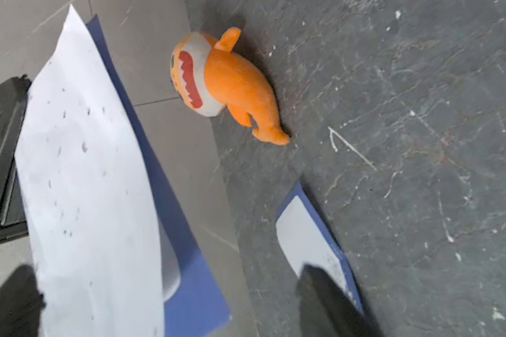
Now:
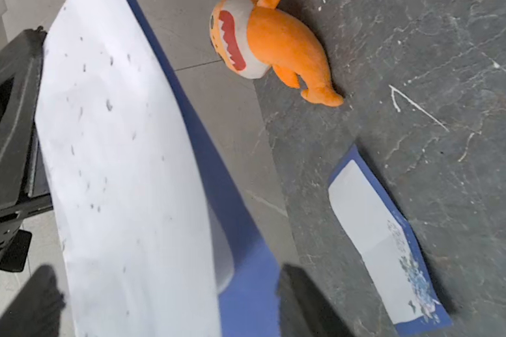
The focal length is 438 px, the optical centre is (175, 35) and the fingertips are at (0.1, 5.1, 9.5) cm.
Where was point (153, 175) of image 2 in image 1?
[118, 206]
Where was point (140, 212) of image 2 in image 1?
[106, 236]
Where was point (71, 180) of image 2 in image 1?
[47, 209]
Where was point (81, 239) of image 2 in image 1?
[53, 260]
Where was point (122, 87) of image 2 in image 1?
[97, 133]
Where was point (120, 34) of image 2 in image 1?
[96, 90]
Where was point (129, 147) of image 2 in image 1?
[100, 183]
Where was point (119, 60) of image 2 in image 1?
[95, 111]
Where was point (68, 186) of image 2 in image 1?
[43, 214]
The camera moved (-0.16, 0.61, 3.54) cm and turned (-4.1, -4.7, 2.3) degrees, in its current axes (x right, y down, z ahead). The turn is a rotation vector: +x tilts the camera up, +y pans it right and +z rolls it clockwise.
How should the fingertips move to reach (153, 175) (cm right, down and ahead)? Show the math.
Same point in image 1: (118, 206)
Lens distortion: small, but non-square pixels can throw off triangulation
Depth by eye ≈ 11.6 cm
Right of the camera ≈ -0.6 cm
Down from the camera ≈ 3.5 cm
From the fingertips = (right, down, depth) - fingertips = (-0.6, 3.5, 11.6) - (0.1, 5.1, 9.5) = (-0.7, -1.6, 2.1) cm
Is that point where the fingertips would close? no
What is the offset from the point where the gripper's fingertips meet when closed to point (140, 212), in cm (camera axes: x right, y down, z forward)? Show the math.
Same point in image 1: (106, 236)
Lens distortion: small, but non-square pixels can throw off triangulation
Depth by eye ≈ 11.9 cm
Right of the camera ≈ -0.9 cm
Down from the camera ≈ 4.5 cm
From the fingertips = (right, down, depth) - fingertips = (-0.9, 4.5, 11.9) - (0.1, 5.1, 9.5) = (-1.0, -0.6, 2.4) cm
Is that point where the fingertips would close? no
